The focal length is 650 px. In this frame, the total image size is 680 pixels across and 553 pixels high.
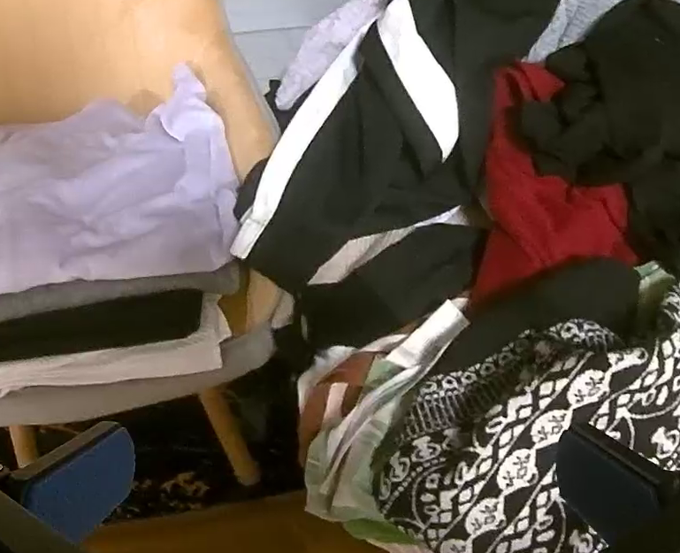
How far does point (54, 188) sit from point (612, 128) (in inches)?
22.17

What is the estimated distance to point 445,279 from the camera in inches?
23.08

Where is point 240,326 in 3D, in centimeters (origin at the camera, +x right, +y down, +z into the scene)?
(-11.2, 5.6, 73.9)

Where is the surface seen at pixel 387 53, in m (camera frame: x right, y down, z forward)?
(0.046, -0.214, 0.614)

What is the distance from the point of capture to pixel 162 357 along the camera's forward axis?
697mm

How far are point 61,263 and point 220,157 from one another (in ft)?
0.703

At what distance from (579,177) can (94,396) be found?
0.553 metres

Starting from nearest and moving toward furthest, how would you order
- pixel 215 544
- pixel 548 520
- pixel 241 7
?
pixel 548 520, pixel 215 544, pixel 241 7

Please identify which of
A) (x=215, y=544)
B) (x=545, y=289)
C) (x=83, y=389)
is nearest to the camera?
(x=545, y=289)

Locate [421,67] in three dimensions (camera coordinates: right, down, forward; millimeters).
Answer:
(77, -198, 607)

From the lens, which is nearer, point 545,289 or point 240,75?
point 545,289

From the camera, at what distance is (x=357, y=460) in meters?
0.508

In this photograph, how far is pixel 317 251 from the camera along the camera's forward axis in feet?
2.061

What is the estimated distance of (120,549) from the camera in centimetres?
97.7

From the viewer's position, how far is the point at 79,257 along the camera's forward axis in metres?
0.636

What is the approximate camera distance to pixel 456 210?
0.644 meters

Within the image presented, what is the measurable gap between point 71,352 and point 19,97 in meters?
0.398

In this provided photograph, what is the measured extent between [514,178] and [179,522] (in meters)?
0.786

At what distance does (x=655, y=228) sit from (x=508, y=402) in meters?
0.224

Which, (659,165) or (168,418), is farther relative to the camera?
(168,418)

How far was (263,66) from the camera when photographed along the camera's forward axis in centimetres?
195.4

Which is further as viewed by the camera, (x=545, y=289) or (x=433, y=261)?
(x=433, y=261)

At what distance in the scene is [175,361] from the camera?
70.4cm
